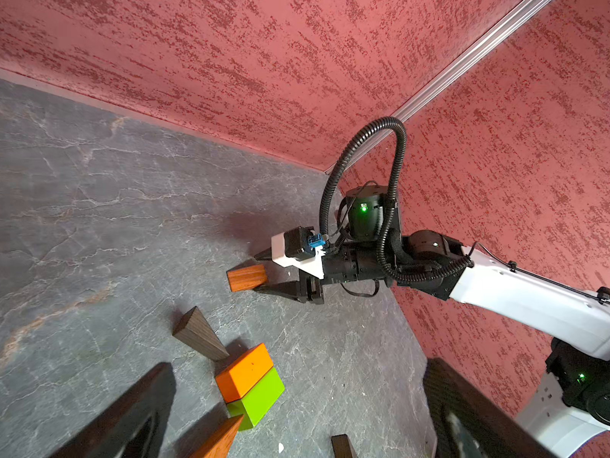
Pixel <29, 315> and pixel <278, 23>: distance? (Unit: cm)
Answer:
Best guess: 44.9 cm.
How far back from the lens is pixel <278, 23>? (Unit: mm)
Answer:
393 mm or so.
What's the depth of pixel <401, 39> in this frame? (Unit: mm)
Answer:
I'd estimate 550 mm.
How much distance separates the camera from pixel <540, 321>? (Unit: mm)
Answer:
328 mm from the camera.
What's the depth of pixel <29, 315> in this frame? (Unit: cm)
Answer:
Maybe 20.7 cm.
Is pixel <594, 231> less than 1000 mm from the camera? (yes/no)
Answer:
yes
